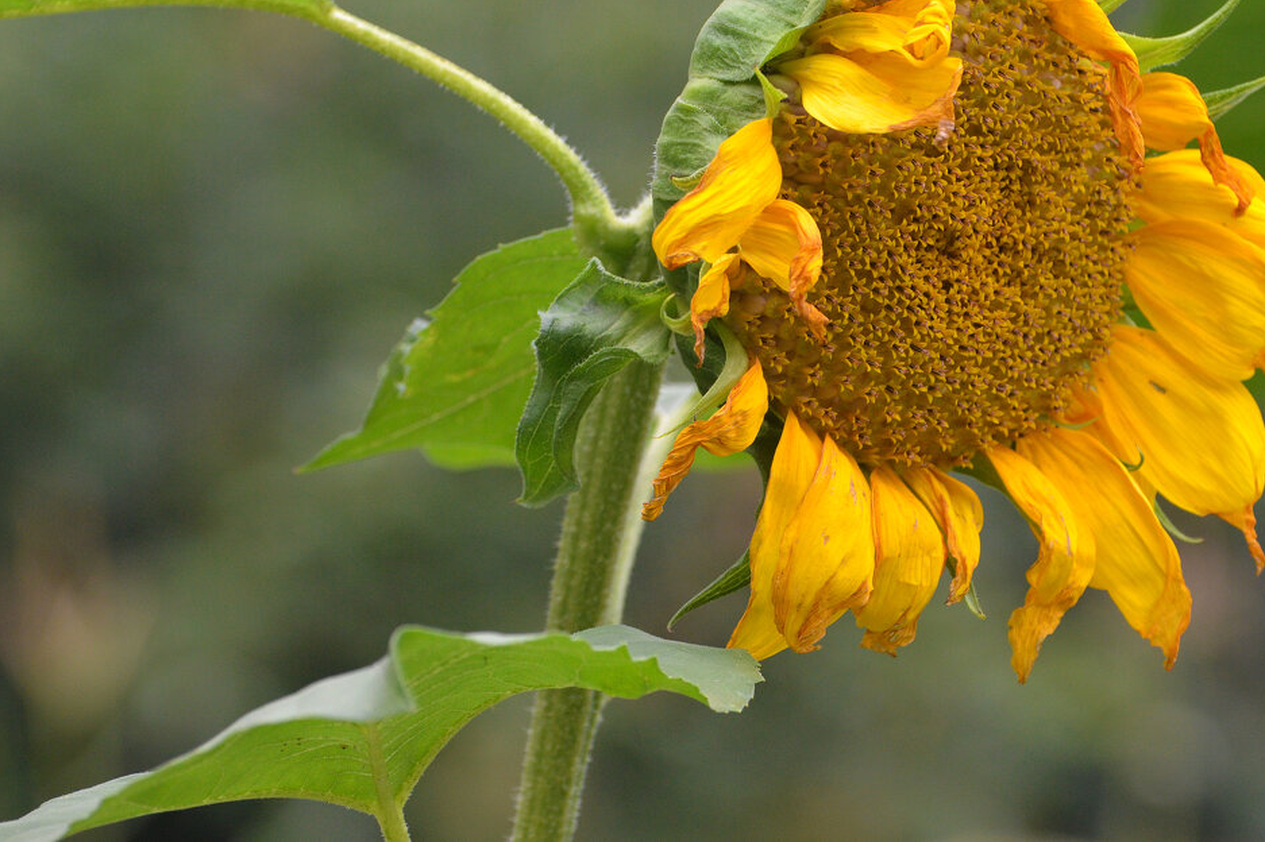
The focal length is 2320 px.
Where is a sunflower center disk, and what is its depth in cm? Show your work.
Location: (957, 250)
Edge pixels: (856, 454), (1055, 35)
Size in pixels = sqrt((1055 - 856)**2 + (454 - 35)**2) = 464 px
True size ~ 10.0 cm
Depth = focal length * true size / size in pixels = 2320 * 10.0 / 464 = 50.0 cm
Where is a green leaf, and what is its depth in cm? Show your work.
Location: (465, 365)
Edge pixels: (319, 468), (569, 231)
Size in pixels = sqrt((569 - 319)**2 + (468 - 231)**2) = 344 px
True size ~ 8.0 cm
Depth = focal length * true size / size in pixels = 2320 * 8.0 / 344 = 54.0 cm
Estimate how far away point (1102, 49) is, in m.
0.503
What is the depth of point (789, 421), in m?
0.477
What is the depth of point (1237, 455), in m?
0.516
